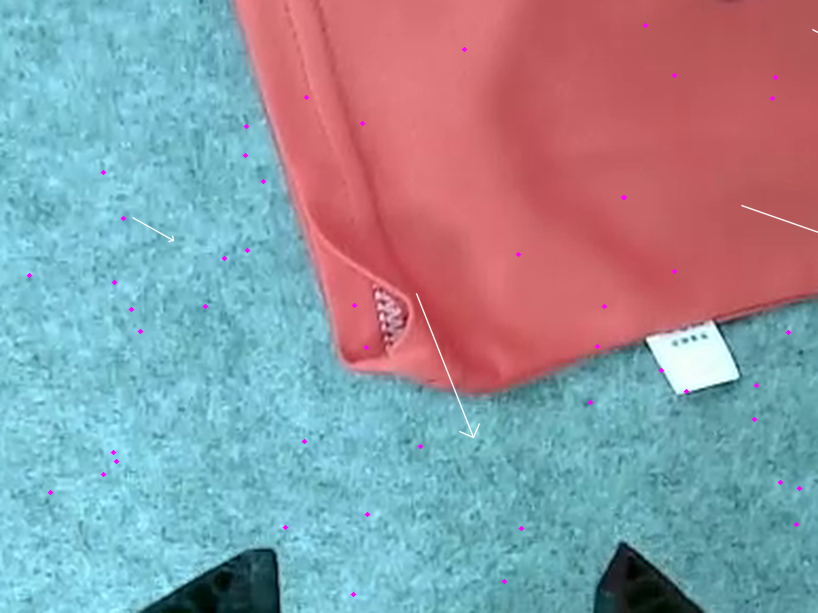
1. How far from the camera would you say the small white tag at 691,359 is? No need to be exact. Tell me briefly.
The distance between the lens and the small white tag at 691,359 is 22 centimeters.
